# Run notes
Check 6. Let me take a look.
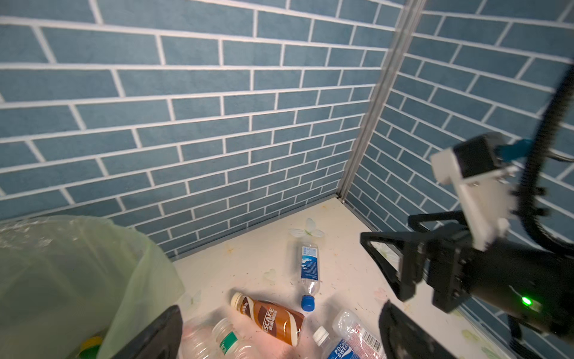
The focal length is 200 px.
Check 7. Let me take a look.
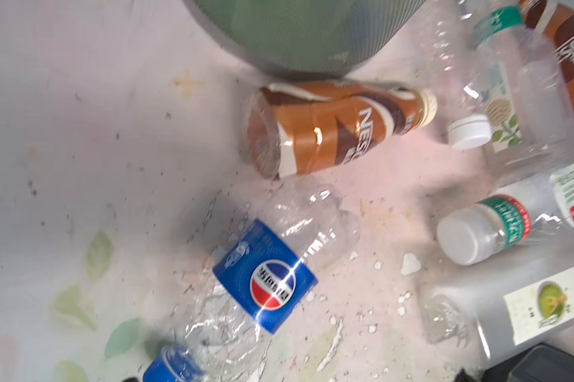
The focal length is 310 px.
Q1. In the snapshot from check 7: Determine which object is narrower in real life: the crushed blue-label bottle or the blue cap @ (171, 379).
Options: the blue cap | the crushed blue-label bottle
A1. the blue cap

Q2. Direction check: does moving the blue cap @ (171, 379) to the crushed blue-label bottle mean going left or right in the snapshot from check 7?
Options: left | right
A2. right

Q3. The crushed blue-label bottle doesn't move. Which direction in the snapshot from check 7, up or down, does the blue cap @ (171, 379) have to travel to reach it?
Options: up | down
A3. up

